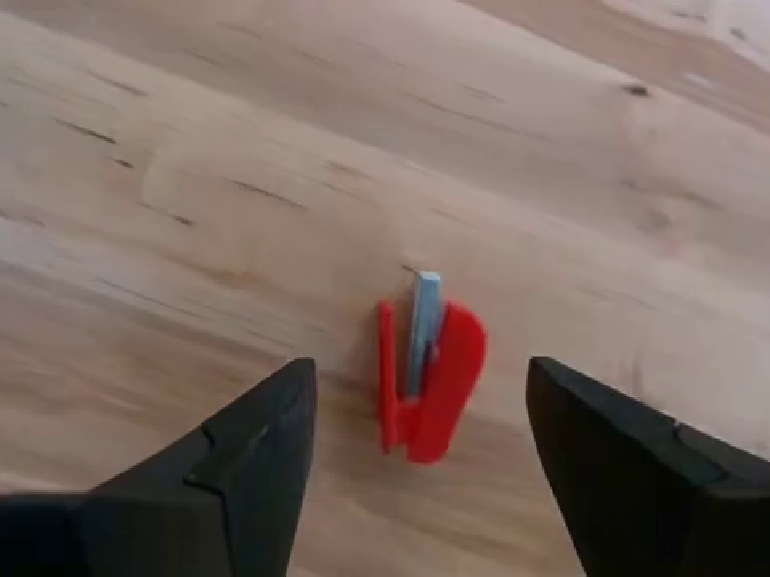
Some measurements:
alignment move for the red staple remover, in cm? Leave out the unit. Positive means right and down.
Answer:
[-0.1, 2.1]
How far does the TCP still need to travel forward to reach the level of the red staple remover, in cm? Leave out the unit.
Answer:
1.6
